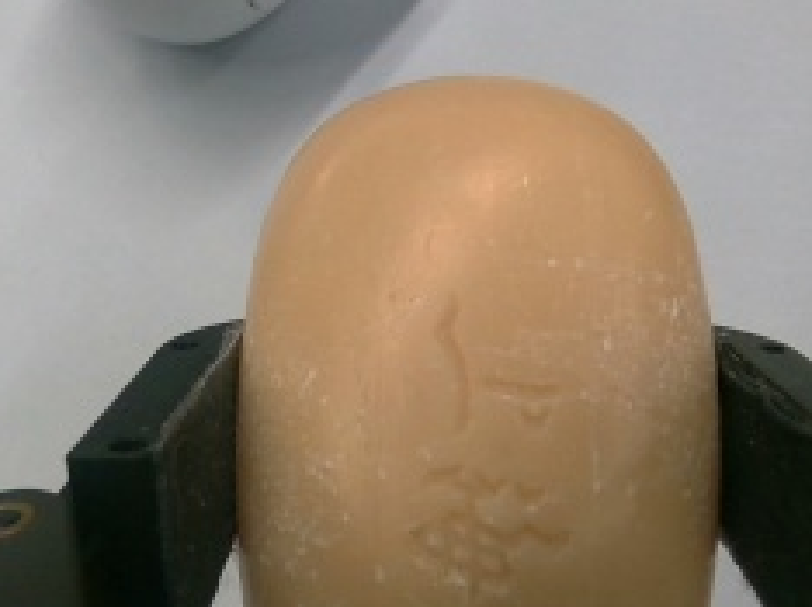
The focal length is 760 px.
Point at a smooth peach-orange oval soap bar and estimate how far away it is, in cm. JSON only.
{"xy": [480, 421], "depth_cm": 7.6}
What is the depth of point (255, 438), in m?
0.09
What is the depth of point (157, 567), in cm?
7.3
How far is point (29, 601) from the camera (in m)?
0.06
